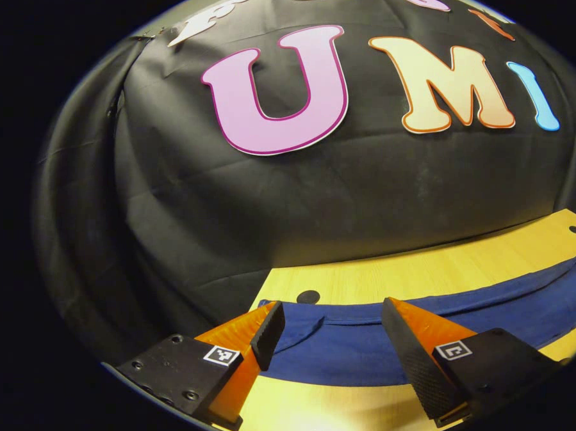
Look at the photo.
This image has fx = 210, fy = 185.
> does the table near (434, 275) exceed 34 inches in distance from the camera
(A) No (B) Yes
A
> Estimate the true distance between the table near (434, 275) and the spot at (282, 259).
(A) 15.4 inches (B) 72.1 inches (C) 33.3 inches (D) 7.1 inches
A
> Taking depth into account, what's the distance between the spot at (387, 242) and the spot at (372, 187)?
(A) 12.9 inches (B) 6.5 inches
B
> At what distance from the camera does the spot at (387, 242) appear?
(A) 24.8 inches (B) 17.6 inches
B
